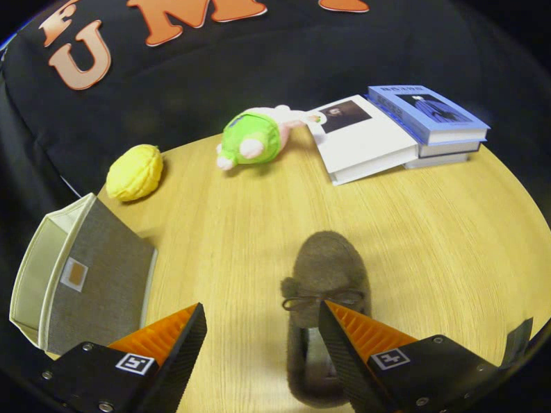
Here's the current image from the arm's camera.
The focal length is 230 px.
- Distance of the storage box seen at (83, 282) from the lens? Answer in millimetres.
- 190 millimetres.
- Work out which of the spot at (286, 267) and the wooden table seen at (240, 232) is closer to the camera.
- It's the spot at (286, 267).
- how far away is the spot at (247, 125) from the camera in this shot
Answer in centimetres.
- 39.0 centimetres, roughly.
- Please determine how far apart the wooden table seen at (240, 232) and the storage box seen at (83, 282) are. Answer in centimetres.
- I get 25.4 centimetres.
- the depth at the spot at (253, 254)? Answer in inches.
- About 12.8 inches from the camera.
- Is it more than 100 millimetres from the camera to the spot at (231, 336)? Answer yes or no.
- Yes.
